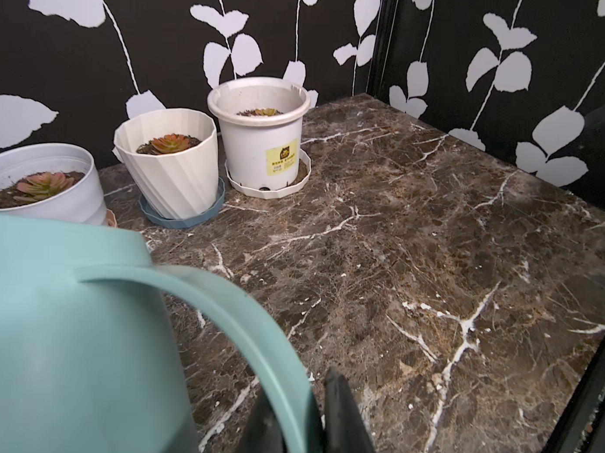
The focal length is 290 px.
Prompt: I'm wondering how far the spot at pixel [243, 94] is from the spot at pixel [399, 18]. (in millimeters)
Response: Approximately 563 mm

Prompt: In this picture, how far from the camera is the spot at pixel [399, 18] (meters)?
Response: Approximately 0.804 m

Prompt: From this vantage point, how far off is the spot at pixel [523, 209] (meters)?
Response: Approximately 0.527 m

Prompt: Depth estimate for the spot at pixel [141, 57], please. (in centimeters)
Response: Approximately 53.6 cm

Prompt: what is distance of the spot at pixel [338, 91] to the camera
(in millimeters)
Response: Approximately 872 mm

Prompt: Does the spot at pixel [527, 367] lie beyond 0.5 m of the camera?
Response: No

